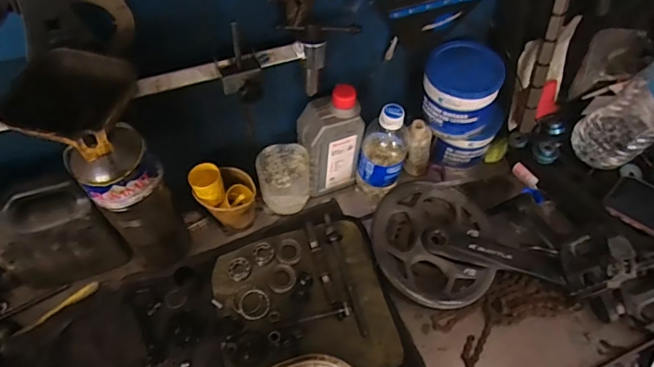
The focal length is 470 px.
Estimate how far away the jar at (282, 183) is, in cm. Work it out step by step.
Edges: (282, 143), (282, 215)
Real size ≈ 10.1 cm
Size in pixels = 215 − 143 = 72 px
Depth = focal length × real size / size in pixels = 470 × 10.1 / 72 = 65.9 cm
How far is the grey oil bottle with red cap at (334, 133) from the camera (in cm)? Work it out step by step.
Edges: (323, 97), (344, 186)
Real size ≈ 12.9 cm
Size in pixels = √((344 − 323)² + (186 − 97)²) = 91 px
Depth = focal length × real size / size in pixels = 470 × 12.9 / 91 = 66.6 cm
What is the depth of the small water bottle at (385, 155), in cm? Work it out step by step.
Edges: (396, 103), (371, 195)
Real size ≈ 13.5 cm
Size in pixels = √((396 − 371)² + (195 − 103)²) = 95 px
Depth = focal length × real size / size in pixels = 470 × 13.5 / 95 = 66.8 cm
